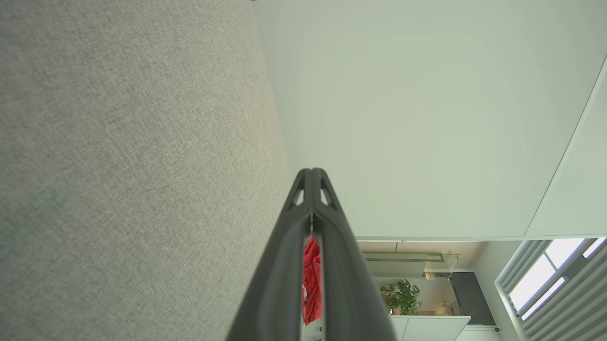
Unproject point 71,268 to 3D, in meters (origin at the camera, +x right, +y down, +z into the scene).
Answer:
(-0.121, 0.055, 0.112)

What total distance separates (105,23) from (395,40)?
627 mm

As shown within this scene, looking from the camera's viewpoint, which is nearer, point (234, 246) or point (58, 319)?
point (58, 319)

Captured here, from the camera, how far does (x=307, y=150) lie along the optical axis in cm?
82.0

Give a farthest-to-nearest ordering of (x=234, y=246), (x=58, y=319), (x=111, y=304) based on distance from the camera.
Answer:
1. (x=234, y=246)
2. (x=111, y=304)
3. (x=58, y=319)

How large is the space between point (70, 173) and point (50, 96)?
0.125 feet

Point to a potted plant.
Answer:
(402, 296)

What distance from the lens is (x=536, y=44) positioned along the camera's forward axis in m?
0.539

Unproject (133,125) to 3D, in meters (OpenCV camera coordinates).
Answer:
(-0.108, -0.023, 0.142)

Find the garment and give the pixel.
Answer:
(312, 279)

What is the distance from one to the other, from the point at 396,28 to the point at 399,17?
1.01 inches

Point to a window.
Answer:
(554,274)

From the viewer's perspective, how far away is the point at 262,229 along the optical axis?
12.55 inches

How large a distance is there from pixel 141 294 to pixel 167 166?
0.088 meters

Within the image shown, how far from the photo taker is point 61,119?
10.7 cm

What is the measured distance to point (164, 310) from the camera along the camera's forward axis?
0.165m

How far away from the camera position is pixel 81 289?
0.381 feet

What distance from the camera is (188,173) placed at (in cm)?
18.5

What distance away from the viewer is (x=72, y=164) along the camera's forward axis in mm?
112

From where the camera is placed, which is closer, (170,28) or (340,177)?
(170,28)
